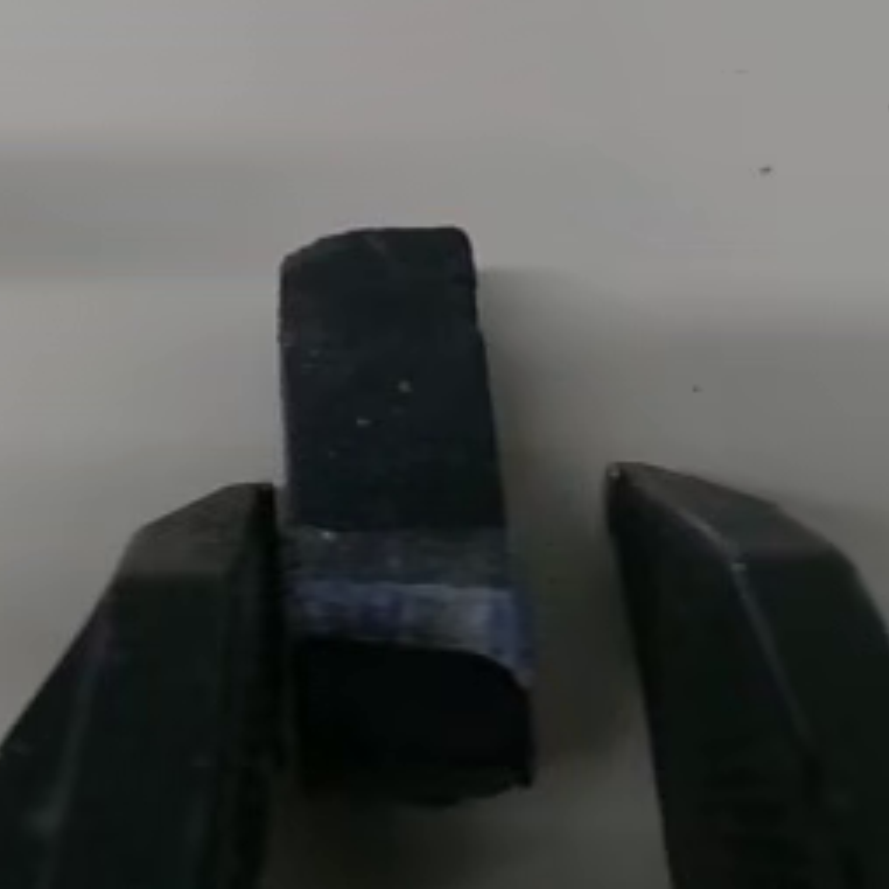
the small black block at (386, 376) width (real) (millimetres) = 14
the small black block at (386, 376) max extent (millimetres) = 40
